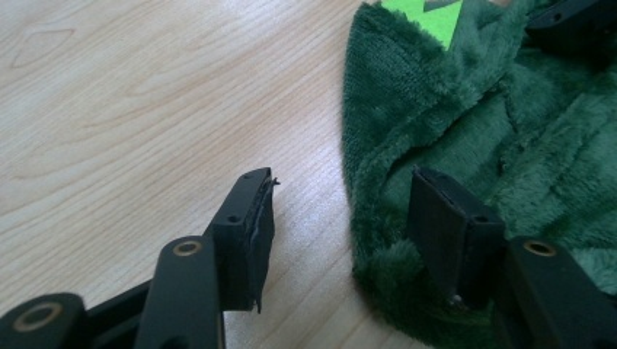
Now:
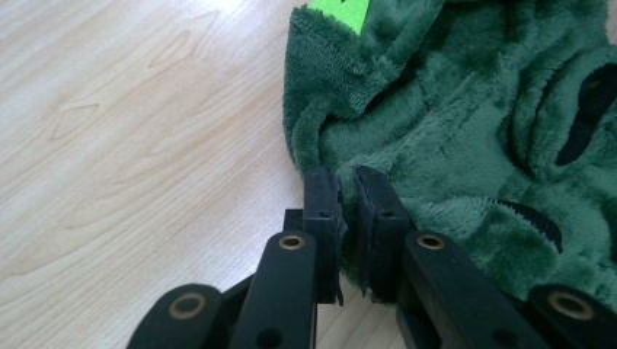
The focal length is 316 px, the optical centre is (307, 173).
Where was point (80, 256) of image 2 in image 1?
[30, 214]
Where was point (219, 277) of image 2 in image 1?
hidden
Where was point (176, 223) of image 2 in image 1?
[158, 181]
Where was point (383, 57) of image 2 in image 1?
moved
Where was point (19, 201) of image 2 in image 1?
out of view
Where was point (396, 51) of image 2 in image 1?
moved
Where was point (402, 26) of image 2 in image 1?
moved
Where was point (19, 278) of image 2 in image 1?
out of view
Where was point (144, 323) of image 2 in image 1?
on the gripper
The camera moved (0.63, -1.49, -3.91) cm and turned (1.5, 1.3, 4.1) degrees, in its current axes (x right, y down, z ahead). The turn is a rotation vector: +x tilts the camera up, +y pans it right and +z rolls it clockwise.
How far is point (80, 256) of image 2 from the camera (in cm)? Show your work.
Same point in image 1: (30, 214)
Lens distortion: small
With the camera's turn undone = (30, 214) rotated by (-1.5, -1.3, -4.1) degrees = (20, 244)
Shift in x = 20 − 80 = -60 px
Pixels from centre = 20 − 307 = -287 px
Depth = (focal length × move right − pixels from centre × move ahead) ÷ shift = (316 × 0.63 − (-287) × (-3.91)) ÷ (-60) = (199.08 − 1122.17) ÷ (-60) = -923.09 ÷ (-60) = 15.4 cm
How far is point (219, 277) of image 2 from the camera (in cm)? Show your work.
Same point in image 1: hidden, so can't triangulate
Estimated depth ≈ 15.0 cm
